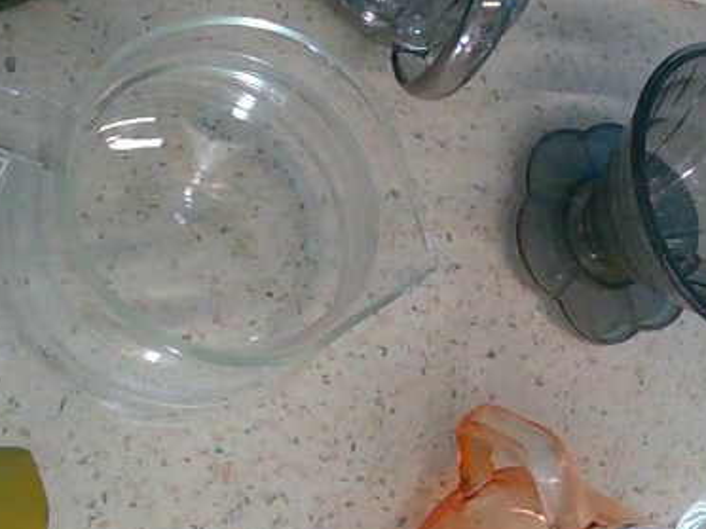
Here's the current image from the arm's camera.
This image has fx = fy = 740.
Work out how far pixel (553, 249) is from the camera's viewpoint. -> 0.29 m
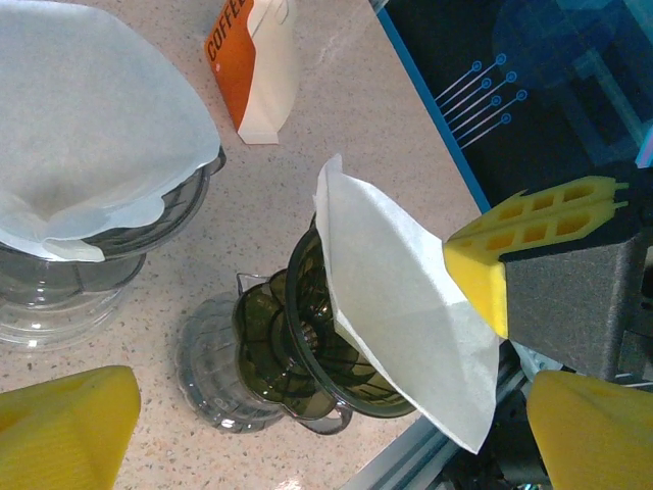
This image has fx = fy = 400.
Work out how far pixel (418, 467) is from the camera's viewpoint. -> 0.40 m
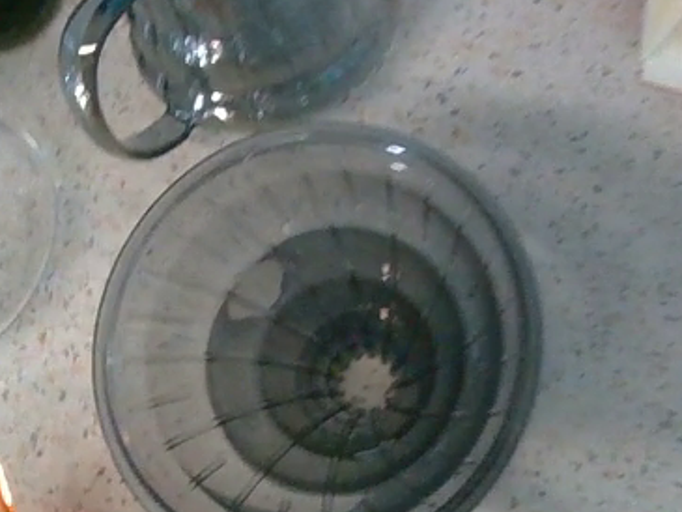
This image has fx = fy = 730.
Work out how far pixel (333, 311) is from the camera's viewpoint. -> 0.23 m
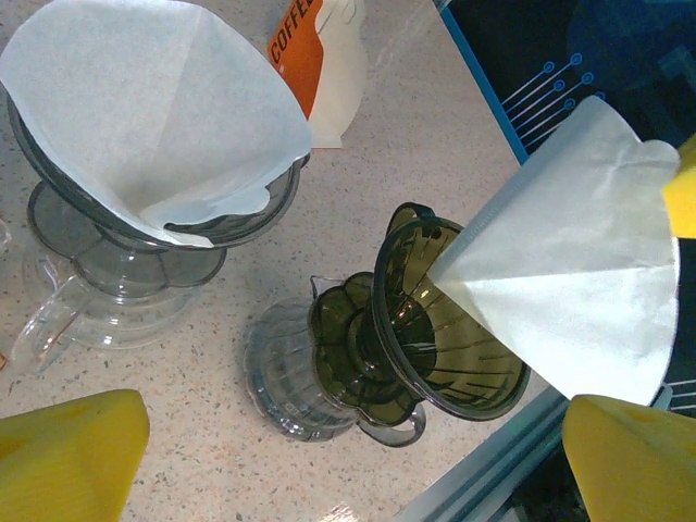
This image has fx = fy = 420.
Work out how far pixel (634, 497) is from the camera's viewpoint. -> 0.07 m
